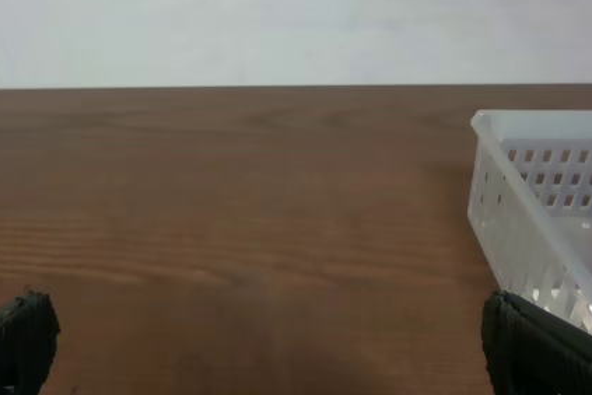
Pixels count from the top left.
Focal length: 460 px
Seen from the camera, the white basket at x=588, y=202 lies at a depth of 36.0 centimeters.
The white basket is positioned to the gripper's right.
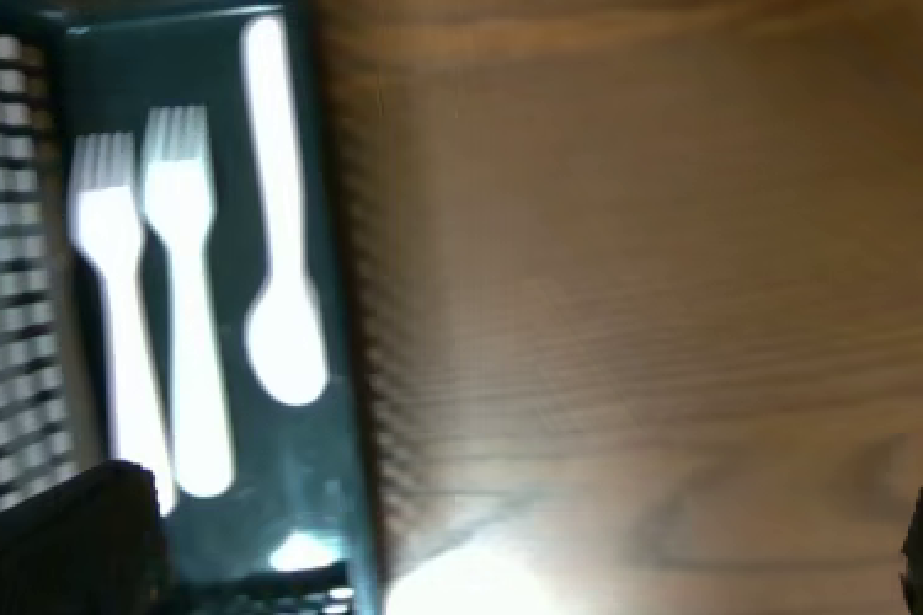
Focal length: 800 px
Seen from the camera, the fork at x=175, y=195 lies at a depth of 32.1 centimeters.
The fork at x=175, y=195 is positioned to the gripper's left.
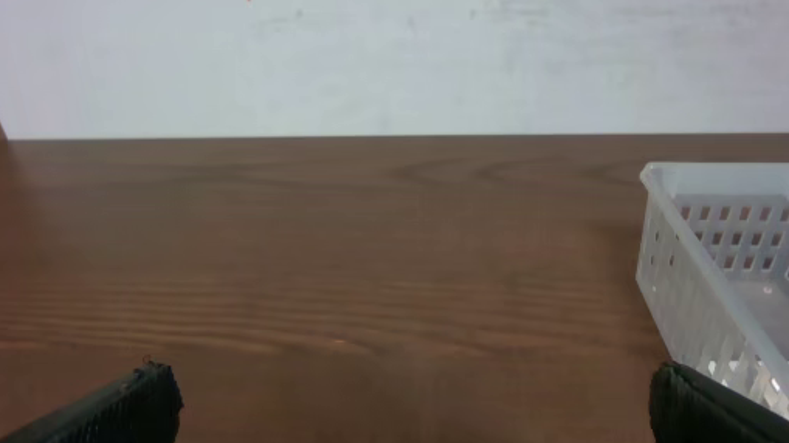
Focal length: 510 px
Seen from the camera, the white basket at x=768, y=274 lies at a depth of 36.2 centimeters.
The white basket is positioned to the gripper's right.
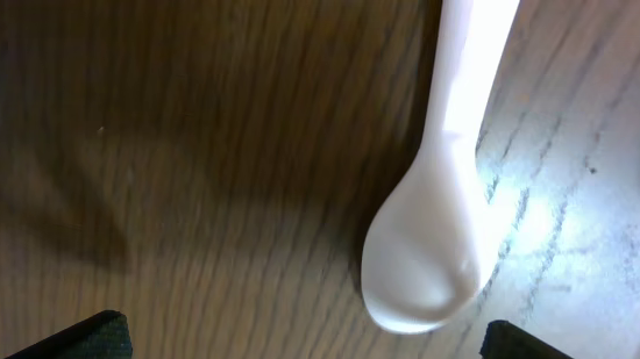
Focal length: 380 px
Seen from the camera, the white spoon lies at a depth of 9.7 centimeters.
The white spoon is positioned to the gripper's right.
